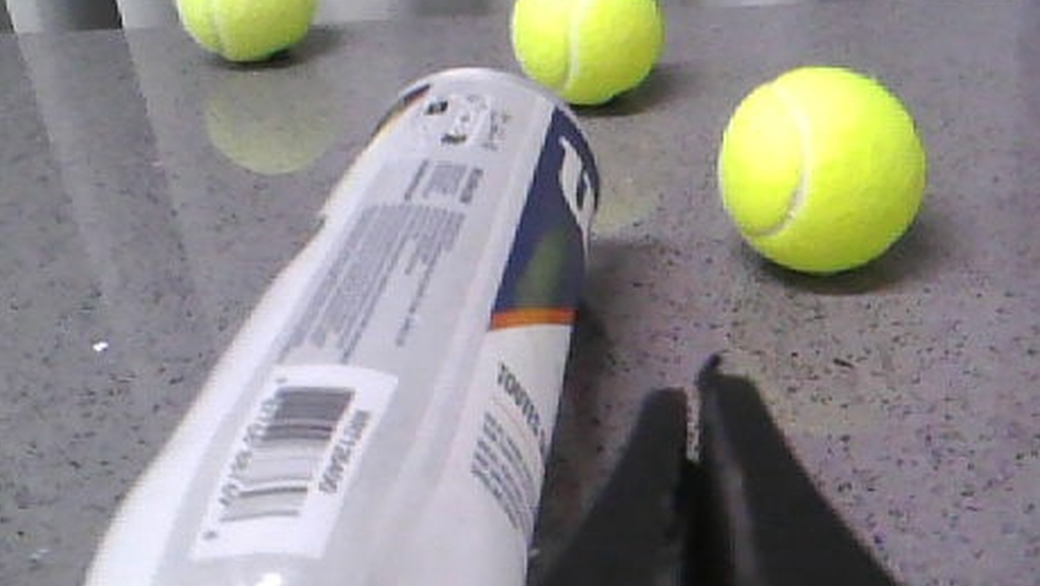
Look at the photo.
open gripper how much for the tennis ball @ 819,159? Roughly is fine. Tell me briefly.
To grasp the tennis ball @ 819,159, the gripper must open about 6 cm.
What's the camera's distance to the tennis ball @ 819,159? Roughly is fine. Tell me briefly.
The camera sees the tennis ball @ 819,159 at a depth of 33 cm.
